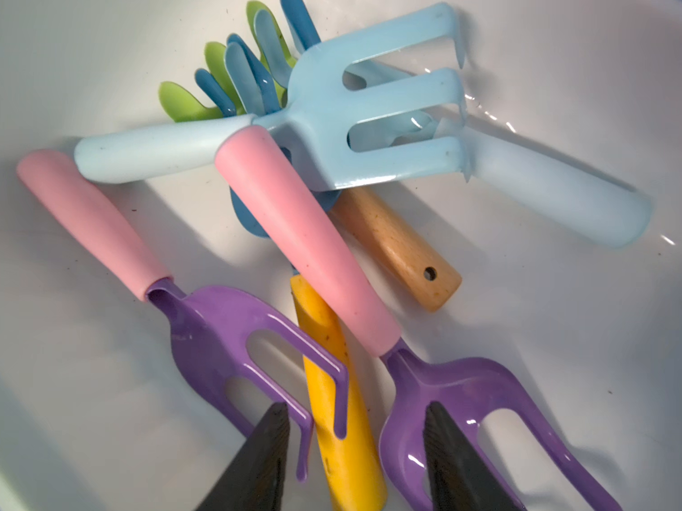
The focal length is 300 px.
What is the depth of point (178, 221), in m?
0.17
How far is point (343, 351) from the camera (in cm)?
13.7
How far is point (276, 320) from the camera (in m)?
0.13
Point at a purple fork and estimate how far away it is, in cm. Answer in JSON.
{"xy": [216, 316], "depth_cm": 13.8}
